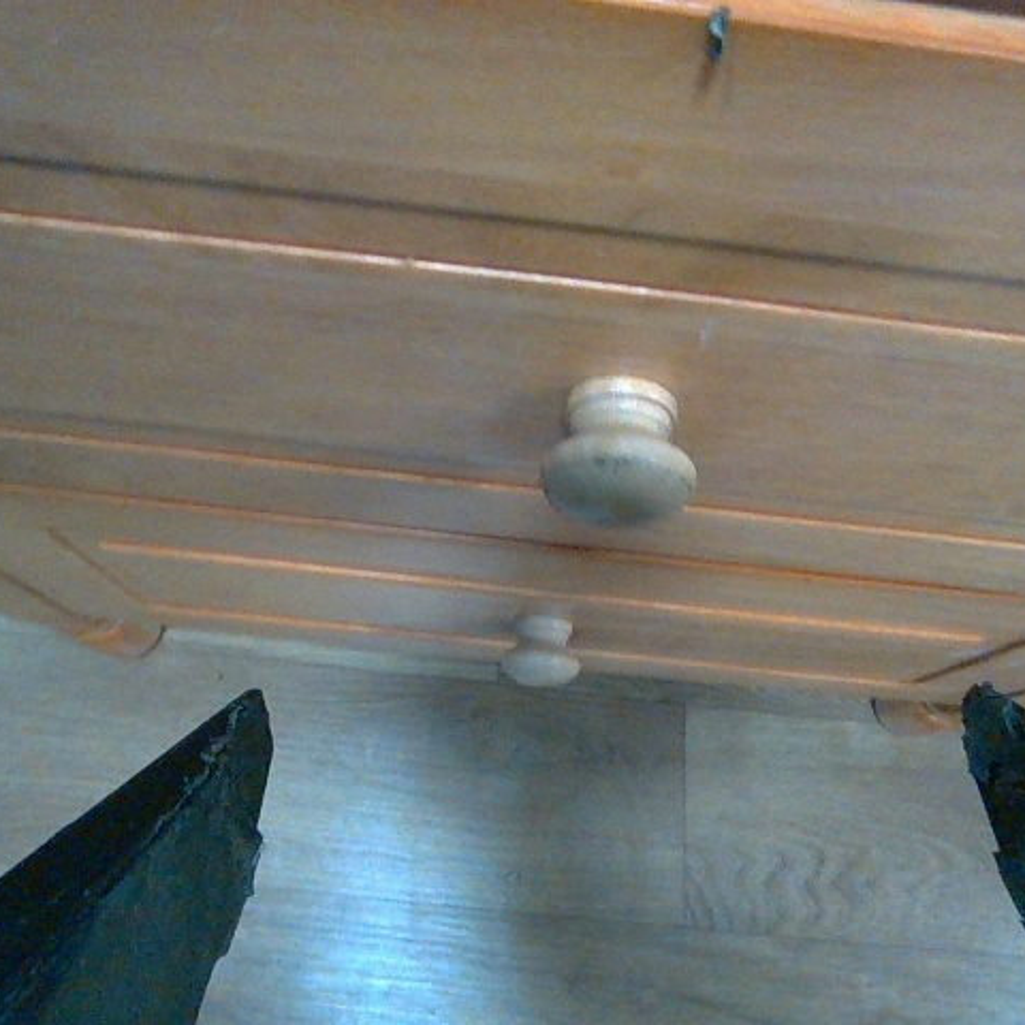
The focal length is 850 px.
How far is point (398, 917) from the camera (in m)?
0.409
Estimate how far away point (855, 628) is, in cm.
25.4
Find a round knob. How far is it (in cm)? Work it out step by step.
Position in the image: (616, 475)
Edges: (619, 376), (619, 524)
Size in pixels = 524 − 376 = 148 px
True size ≈ 2.3 cm
Distance = focal length × true size / size in pixels = 850 × 2.3 / 148 = 13.2 cm
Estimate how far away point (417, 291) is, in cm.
11.8
